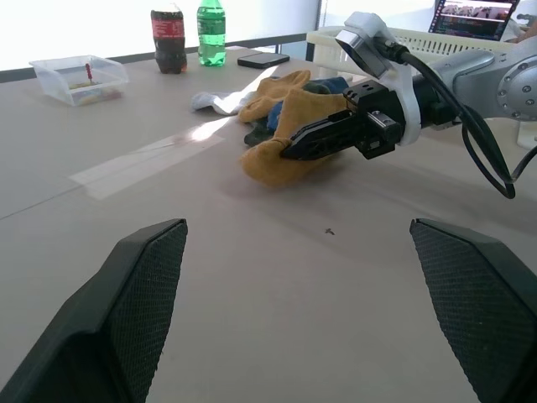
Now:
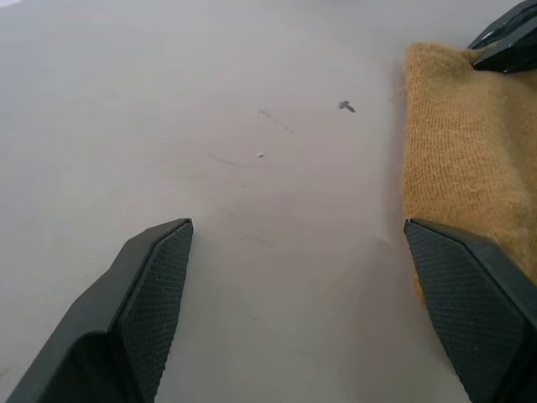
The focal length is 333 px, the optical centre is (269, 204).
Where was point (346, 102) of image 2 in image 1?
[329, 229]
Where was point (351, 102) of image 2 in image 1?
[332, 229]
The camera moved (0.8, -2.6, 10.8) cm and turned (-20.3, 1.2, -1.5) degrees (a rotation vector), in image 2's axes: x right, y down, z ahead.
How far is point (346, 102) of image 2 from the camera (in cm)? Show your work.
Same point in image 1: (329, 229)
Lens distortion: small
Corrected for the turn = (329, 229) rotated by (20.3, -1.2, 1.5) degrees = (325, 110)
Parallax in x = 325 − 346 = -21 px
Pixels from centre = 325 − 269 = 56 px
Depth = (focal length × move right − pixels from centre × move ahead) ÷ parallax = (333 × 0.8 − 56 × 10.8) ÷ (-21) = (266.4 − 604.8) ÷ (-21) = -338.4 ÷ (-21) = 16.1 cm
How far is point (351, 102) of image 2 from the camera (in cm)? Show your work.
Same point in image 1: (332, 229)
Lens distortion: small
Corrected for the turn = (332, 229) rotated by (20.3, -1.2, 1.5) degrees = (328, 110)
Parallax in x = 328 − 351 = -23 px
Pixels from centre = 328 − 269 = 59 px
Depth = (focal length × move right − pixels from centre × move ahead) ÷ parallax = (333 × 0.8 − 59 × 10.8) ÷ (-23) = (266.4 − 637.2) ÷ (-23) = -370.8 ÷ (-23) = 16.1 cm
